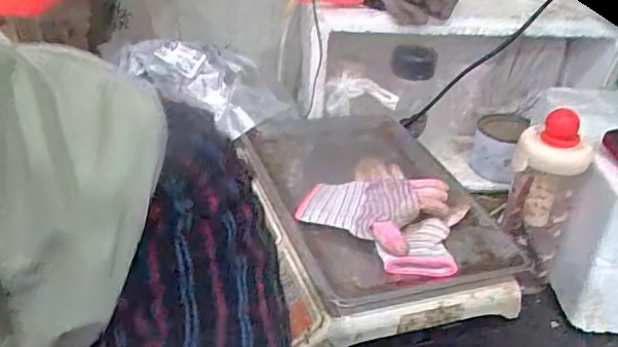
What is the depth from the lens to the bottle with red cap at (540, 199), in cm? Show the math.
Edge pixels: (579, 118), (519, 278)
Real size across the line of sight ≈ 20.6 cm
Size in the image = √((579 − 519)² + (278 − 118)²) = 171 px
Focal length ≈ 590 px
Depth = focal length × real size ÷ size in the image = 590 × 20.6 ÷ 171 = 71.1 cm
